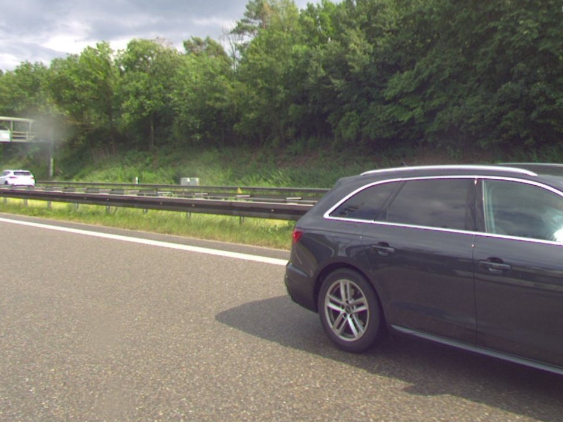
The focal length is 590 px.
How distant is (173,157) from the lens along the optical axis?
66.6 metres

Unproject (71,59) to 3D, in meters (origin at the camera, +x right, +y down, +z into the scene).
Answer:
(-27.41, -19.49, 79.81)

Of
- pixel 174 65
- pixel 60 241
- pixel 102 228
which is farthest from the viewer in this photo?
pixel 174 65

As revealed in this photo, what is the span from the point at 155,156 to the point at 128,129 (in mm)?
8606

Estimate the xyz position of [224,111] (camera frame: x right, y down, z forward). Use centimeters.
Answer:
(-552, -957, 5836)

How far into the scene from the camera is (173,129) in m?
70.6

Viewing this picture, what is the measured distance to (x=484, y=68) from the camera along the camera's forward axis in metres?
36.5

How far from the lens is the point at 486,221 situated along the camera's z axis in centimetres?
521

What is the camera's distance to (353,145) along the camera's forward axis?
4860 cm

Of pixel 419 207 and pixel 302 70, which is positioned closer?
pixel 419 207

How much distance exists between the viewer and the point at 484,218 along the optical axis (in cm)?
537

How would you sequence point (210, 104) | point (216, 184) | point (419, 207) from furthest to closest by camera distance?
point (210, 104) > point (216, 184) > point (419, 207)

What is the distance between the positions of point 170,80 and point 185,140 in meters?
10.9

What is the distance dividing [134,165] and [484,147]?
46.0 metres

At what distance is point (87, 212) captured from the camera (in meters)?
17.4

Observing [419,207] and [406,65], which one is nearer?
[419,207]

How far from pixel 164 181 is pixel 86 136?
90.6 ft

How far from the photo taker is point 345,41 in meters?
46.6

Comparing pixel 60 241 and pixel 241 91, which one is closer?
pixel 60 241

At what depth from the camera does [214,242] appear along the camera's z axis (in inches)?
456

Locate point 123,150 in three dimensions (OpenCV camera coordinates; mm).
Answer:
(-20372, -7791, 79322)

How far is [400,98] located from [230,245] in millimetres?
34176

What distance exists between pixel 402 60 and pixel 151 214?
34590 mm
